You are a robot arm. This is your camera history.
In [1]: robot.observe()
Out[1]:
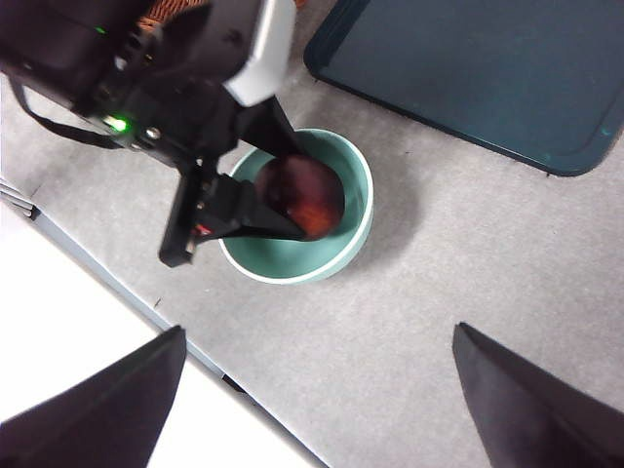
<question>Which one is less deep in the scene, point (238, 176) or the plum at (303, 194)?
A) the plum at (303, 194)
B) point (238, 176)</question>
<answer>A</answer>
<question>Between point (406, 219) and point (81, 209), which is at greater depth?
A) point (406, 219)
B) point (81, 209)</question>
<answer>B</answer>
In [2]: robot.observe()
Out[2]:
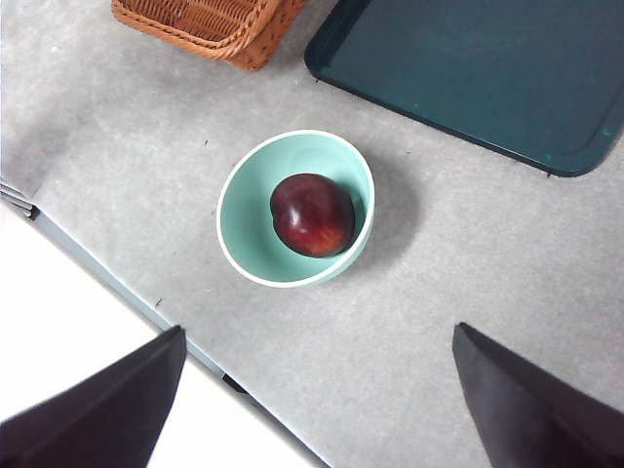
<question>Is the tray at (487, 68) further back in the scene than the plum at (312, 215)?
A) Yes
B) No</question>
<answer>A</answer>
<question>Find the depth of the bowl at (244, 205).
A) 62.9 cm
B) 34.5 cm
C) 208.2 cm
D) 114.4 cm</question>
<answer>B</answer>
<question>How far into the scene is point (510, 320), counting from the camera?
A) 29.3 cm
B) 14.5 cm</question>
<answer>A</answer>
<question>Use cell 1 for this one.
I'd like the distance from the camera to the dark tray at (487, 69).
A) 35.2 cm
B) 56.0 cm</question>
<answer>A</answer>
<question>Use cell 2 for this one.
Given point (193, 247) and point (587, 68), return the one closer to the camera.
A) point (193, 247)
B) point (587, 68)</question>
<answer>B</answer>
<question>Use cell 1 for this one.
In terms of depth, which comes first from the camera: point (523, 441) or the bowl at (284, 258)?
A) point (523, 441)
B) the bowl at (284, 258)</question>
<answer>A</answer>
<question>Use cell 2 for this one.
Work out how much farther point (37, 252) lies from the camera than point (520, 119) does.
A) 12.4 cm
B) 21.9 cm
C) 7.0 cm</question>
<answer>A</answer>
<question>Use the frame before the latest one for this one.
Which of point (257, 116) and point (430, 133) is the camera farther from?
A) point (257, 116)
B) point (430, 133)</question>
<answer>B</answer>
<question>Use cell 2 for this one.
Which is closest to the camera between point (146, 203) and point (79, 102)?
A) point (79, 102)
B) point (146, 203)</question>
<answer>B</answer>
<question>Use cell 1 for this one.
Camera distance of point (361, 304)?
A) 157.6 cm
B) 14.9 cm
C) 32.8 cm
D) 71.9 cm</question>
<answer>C</answer>
